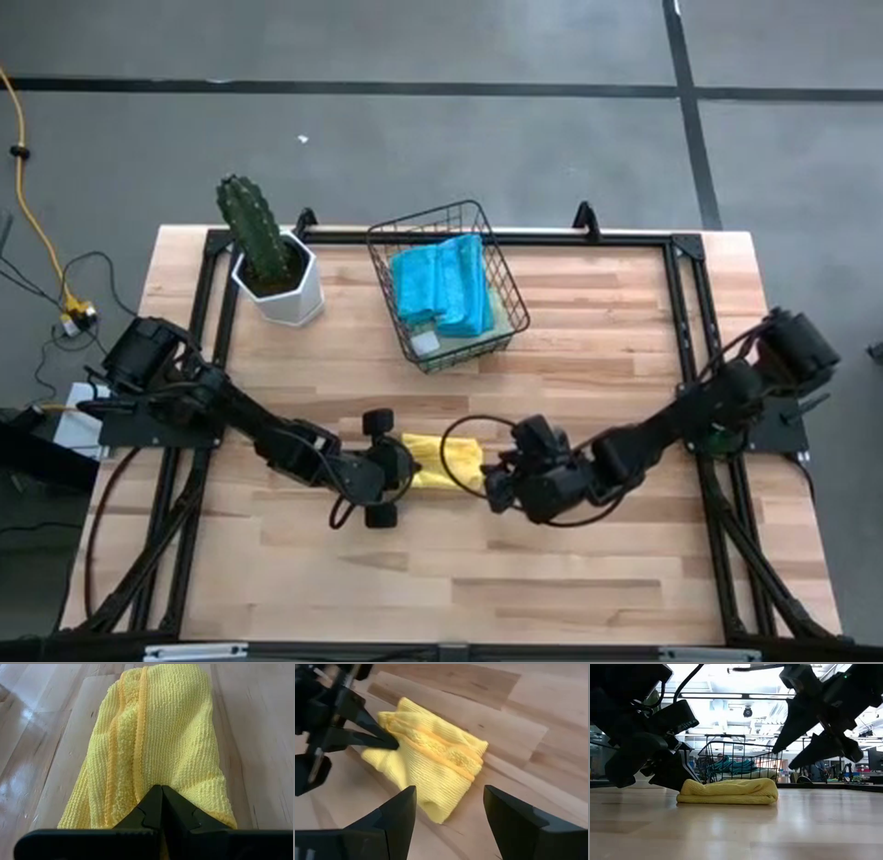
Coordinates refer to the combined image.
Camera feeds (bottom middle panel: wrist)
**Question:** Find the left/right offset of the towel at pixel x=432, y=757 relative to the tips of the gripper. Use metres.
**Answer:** It comes to 0.014 m to the left.

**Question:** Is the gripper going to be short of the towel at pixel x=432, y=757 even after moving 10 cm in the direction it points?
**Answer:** No.

